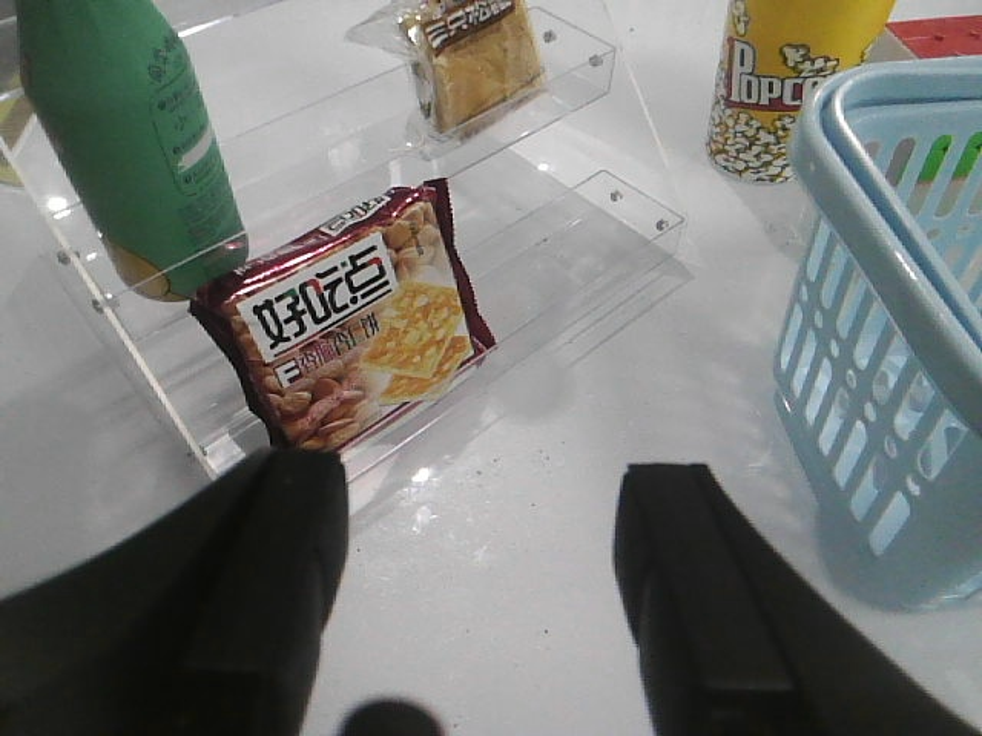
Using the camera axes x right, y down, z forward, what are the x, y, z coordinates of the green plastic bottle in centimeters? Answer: (-14.7, -10.0, 29.1)
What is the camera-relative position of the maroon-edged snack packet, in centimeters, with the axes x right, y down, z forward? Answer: (-7.5, -0.3, 38.0)
